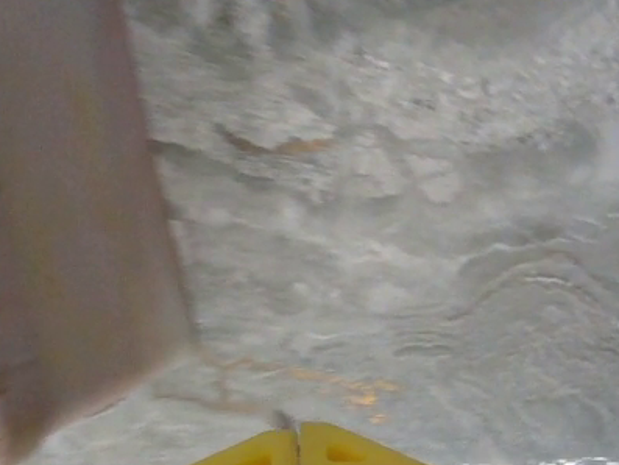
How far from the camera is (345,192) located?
183mm

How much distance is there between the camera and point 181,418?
0.21 meters

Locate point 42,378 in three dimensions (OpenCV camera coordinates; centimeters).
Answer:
(-6.5, 3.6, 14.7)

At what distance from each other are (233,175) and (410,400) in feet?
0.29

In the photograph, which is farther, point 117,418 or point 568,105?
point 117,418

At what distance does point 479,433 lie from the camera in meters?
0.17

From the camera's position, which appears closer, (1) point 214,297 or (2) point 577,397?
(2) point 577,397

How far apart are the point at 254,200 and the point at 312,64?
46mm

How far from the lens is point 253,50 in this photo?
190 millimetres

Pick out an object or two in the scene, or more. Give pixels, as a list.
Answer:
- thin metal key [286,423]

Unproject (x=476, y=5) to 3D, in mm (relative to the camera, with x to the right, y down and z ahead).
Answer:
(45, -61, 163)

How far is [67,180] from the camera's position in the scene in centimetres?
16.7

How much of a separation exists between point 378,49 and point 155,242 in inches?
3.69

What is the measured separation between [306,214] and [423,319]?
47 millimetres

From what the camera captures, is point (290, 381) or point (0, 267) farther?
point (290, 381)

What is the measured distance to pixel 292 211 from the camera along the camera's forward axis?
19.0 centimetres

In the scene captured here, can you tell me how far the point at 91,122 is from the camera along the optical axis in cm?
18.1

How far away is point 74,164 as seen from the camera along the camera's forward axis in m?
0.17
